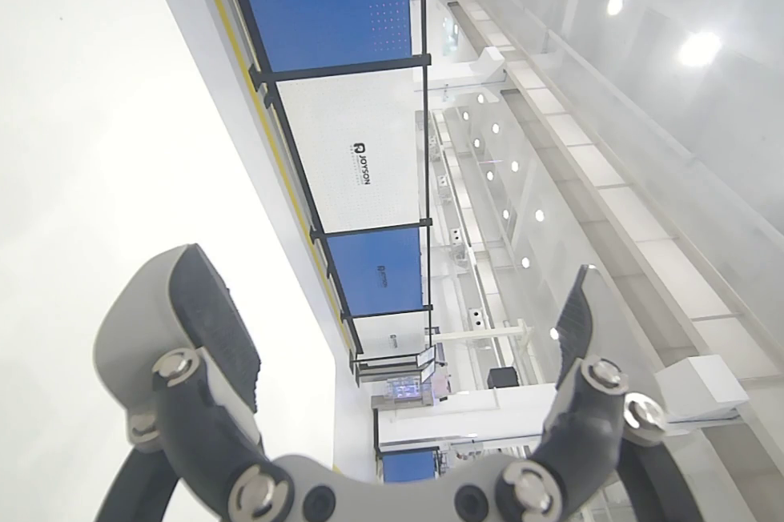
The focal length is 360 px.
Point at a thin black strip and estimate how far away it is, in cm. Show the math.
Location: (424, 58)
Opposite edges: (261, 78), (431, 59)
Span in the image = sqrt((431 - 261)^2 + (78 - 59)^2) = 171 px
Physical span ≈ 100.8 cm
Depth = focal length * physical span / span in the image = 360 * 100.8 / 171 = 212.2 cm
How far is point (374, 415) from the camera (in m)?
4.94
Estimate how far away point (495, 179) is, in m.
7.80
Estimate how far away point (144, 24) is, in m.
0.32
